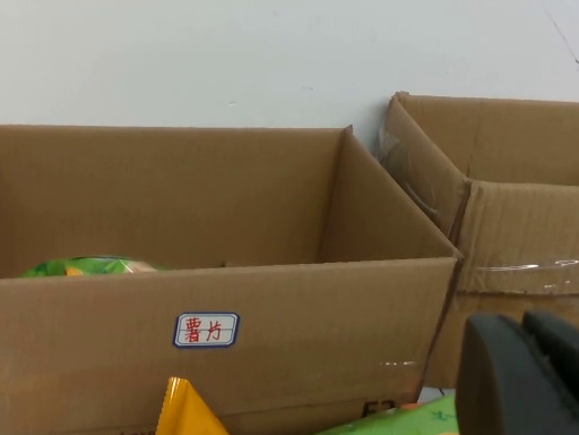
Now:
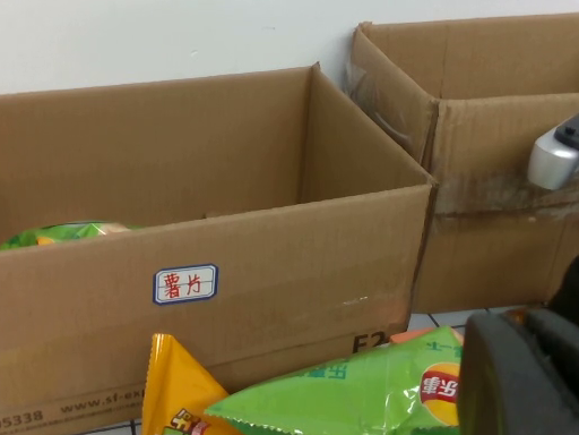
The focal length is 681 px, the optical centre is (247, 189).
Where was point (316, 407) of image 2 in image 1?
out of view
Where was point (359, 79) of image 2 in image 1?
[391, 147]
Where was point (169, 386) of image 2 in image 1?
[181, 431]
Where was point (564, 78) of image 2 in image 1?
out of view
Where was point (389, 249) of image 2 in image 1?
[409, 318]
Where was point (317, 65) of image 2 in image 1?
[349, 128]
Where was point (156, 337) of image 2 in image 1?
[172, 380]
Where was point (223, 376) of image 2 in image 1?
[231, 427]
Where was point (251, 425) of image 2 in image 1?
out of view
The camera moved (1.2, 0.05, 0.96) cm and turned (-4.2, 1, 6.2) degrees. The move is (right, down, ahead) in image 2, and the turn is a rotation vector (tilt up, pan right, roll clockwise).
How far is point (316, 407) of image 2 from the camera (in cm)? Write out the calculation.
Match in image 1: out of view, so can't triangulate
Depth by eye ≈ 31.9 cm
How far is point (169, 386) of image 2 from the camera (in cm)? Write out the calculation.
Match in image 1: (181, 431)
Lens distortion: small
With the camera's turn undone = (181, 431) rotated by (4.2, -1, -6.2) degrees = (194, 383)
Shift in x = 194 − 169 = 25 px
Pixels from centre = 194 − 247 = -53 px
Depth = (focal length × move right − pixels from centre × move ahead) ÷ shift = (681 × 1.2 − (-53) × 0.96) ÷ 25 = (817.2 − (-50.88)) ÷ 25 = 868.08 ÷ 25 = 34.7 cm
